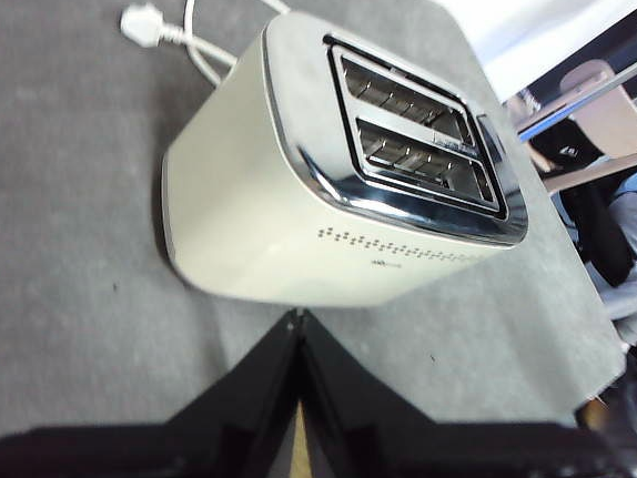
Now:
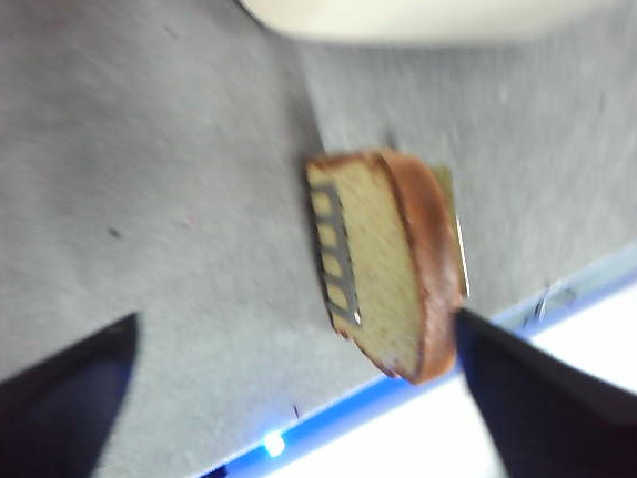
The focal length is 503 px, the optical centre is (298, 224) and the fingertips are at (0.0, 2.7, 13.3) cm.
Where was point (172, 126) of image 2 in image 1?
[108, 365]
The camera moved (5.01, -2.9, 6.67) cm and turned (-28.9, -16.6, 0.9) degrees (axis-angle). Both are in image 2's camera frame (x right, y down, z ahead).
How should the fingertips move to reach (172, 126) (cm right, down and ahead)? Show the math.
Match in image 1: (108, 365)
Lens distortion: small
Without the rotation = (108, 365) rotated by (28.9, 16.6, -0.9) degrees = (266, 105)
Shift in x = 266 - 172 = 94 px
Pixels from centre = 266 - 298 = -32 px
Depth = (focal length * move right - pixels from centre * move ahead) / shift = (503 * 5.01 - (-32) * 6.67) / 94 = (2520.03 - (-213.44)) / 94 = 2733.47 / 94 = 29.1 cm
Right of the camera = (x - centre x) * depth / focal length = (172 - 298) * 29.1 / 503 = -7.3 cm
Down from the camera = (y - centre y) * depth / focal length = (126 - 224) * 29.1 / 503 = -5.7 cm
Offset = (right, down, depth) - fingertips = (-7.3, -5.7, 29.1) - (0.0, 2.7, 13.3) = (-7.3, -8.4, 15.8) cm
Between the fingers? no
